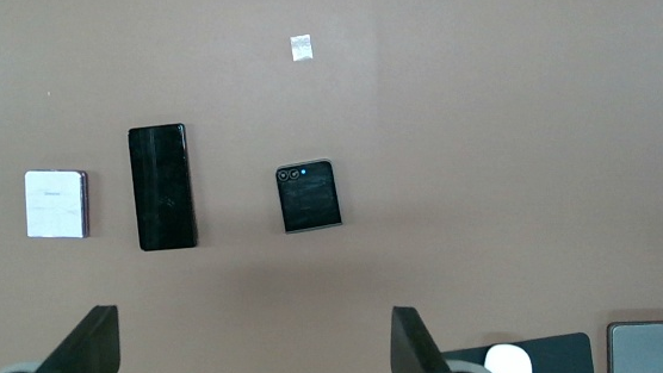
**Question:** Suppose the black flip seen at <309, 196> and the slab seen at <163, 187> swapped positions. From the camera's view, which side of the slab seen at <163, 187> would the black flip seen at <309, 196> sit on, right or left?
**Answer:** left

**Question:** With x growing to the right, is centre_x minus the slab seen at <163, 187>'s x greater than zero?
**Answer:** yes

